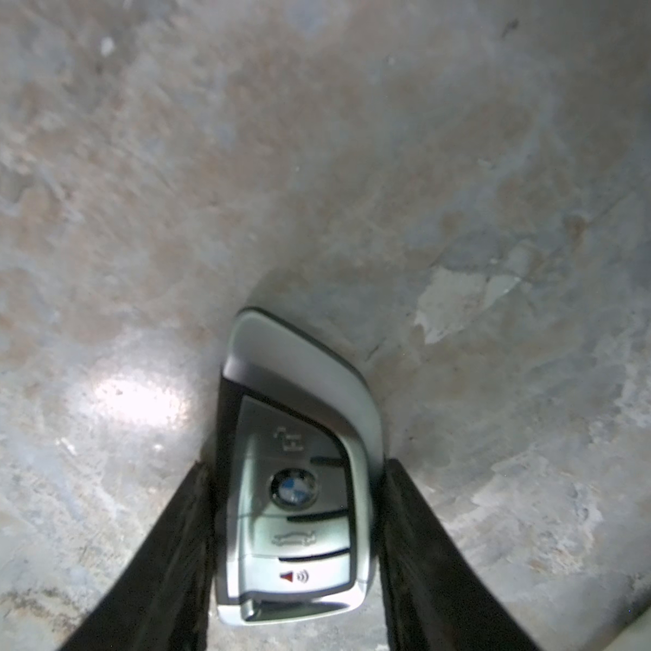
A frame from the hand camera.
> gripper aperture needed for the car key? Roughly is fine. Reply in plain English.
The car key is approximately 0.04 metres in width.
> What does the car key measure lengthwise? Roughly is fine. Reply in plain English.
The longest measurement of the car key is around 0.07 metres.
